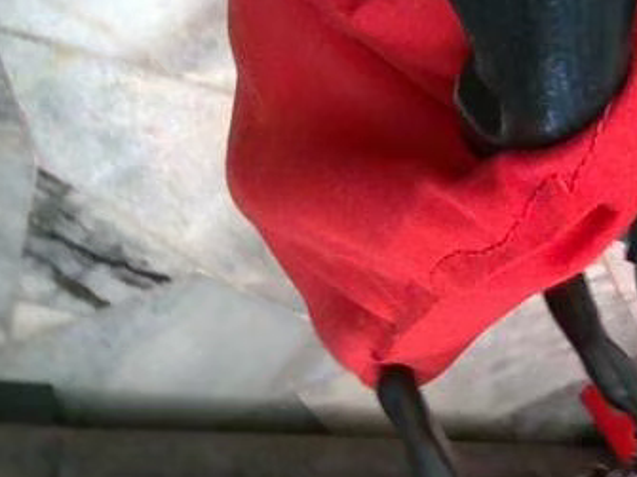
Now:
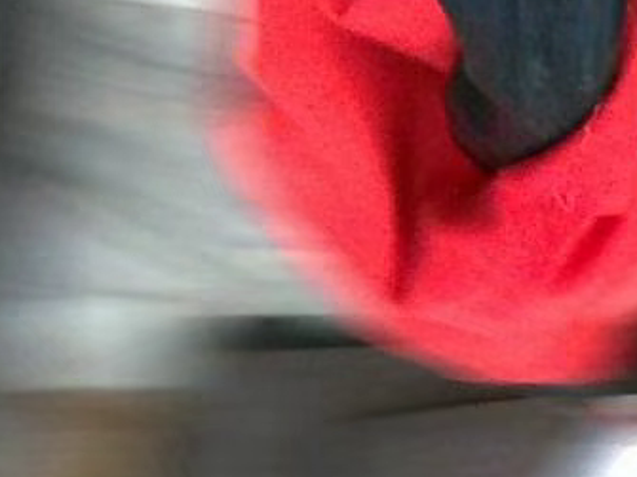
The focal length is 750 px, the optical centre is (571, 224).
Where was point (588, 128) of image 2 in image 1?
moved
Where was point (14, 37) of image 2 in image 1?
out of view
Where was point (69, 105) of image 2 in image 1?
out of view
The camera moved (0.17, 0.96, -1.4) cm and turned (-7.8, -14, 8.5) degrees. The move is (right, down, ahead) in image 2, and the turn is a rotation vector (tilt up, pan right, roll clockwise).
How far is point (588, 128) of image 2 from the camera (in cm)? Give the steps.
Match in image 1: it moved, so can't triangulate
Depth ≈ 7.4 cm
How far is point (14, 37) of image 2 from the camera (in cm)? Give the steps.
Match in image 1: out of view, so can't triangulate
Depth ≈ 78.4 cm
